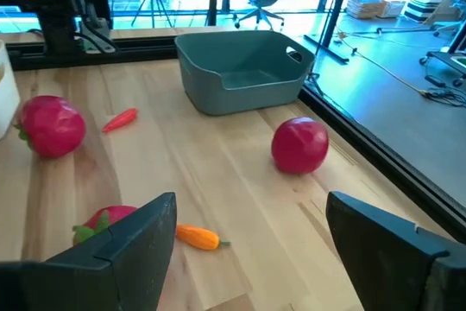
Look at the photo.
Prompt: the red pepper @ (126, 117) less than 70 centimetres from the end effector fingertips
A) Yes
B) No
Response: A

